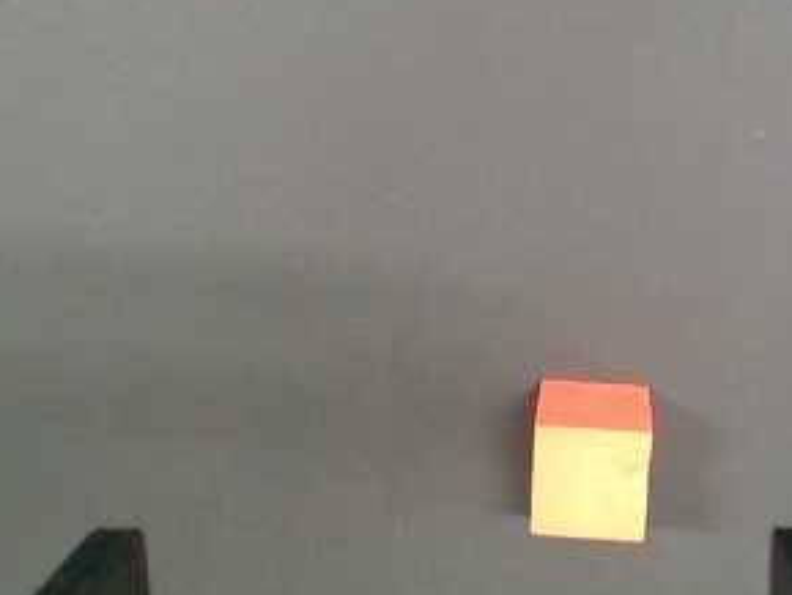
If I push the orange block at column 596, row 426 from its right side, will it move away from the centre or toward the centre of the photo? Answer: toward the centre
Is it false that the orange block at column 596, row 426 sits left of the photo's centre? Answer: yes
